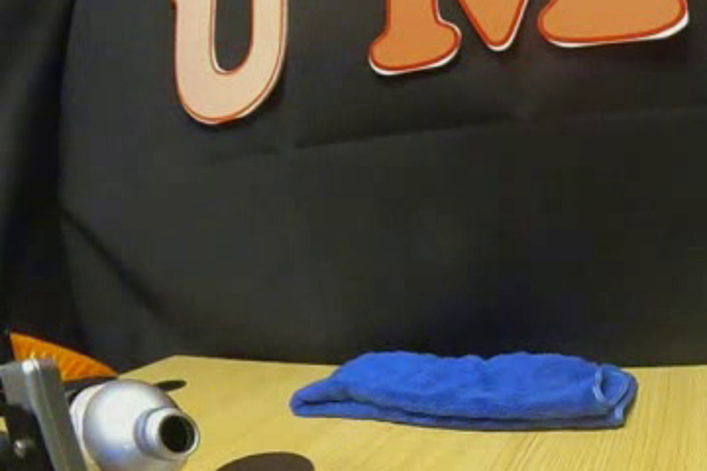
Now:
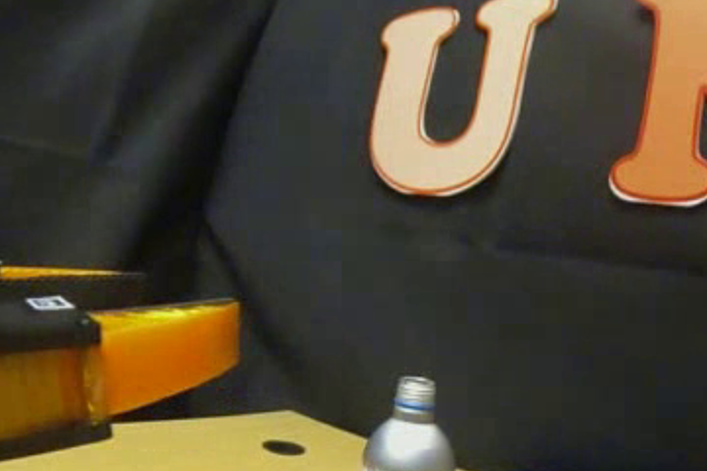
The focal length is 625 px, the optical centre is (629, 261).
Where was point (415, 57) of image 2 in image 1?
[198, 3]
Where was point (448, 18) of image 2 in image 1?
out of view
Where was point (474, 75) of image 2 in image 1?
[247, 4]
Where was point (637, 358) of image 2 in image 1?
[432, 219]
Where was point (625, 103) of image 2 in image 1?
out of view
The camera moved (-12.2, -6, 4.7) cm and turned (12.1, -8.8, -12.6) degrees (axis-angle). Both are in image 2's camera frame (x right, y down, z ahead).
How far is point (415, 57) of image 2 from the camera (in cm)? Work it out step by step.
Same point in image 1: (198, 3)
Lens distortion: too large to triangulate
Estimated depth ~ 82.2 cm
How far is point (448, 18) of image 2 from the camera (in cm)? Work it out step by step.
Same point in image 1: out of view, so can't triangulate
Estimated depth ~ 81.0 cm
